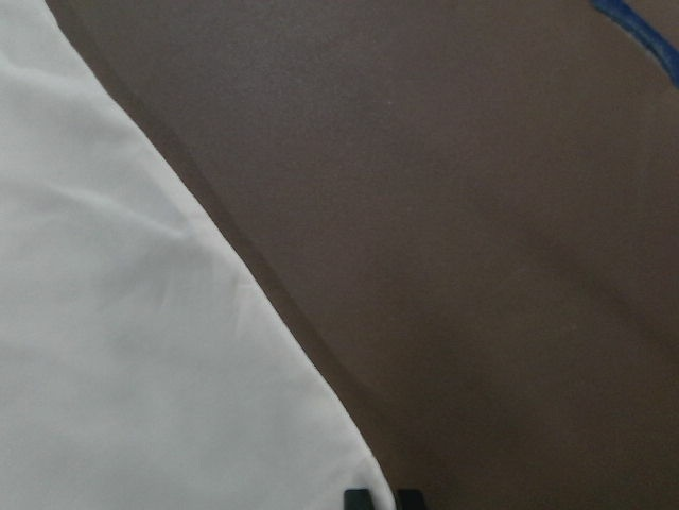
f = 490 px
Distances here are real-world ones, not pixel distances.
distance from pixel (172, 482) to pixel (490, 86): 7in
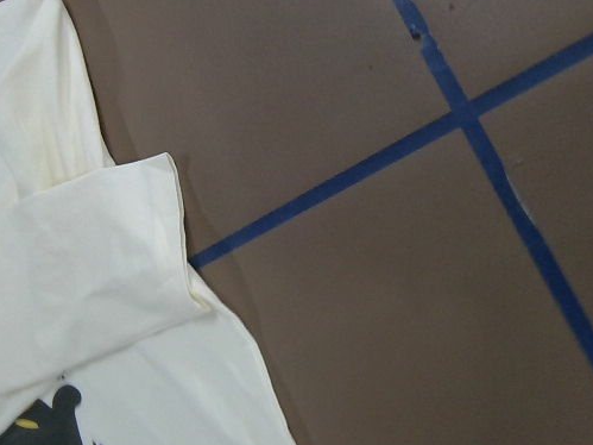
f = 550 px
distance from pixel (226, 444) to pixel (548, 383): 8in
